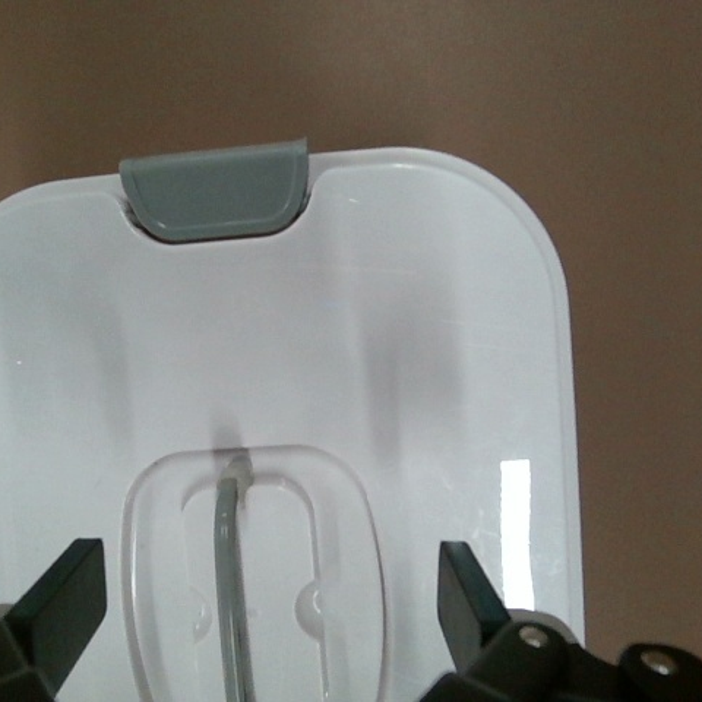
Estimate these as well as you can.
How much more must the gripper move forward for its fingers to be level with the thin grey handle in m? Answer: 0.039 m
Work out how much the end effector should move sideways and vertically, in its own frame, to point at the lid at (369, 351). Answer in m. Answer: right by 0.032 m, up by 0.061 m
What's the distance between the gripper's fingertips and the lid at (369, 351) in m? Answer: 0.078 m
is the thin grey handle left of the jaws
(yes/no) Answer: yes
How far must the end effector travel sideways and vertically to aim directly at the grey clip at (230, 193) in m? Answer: left by 0.016 m, up by 0.115 m
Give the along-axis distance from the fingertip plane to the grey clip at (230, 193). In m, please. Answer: 0.038 m
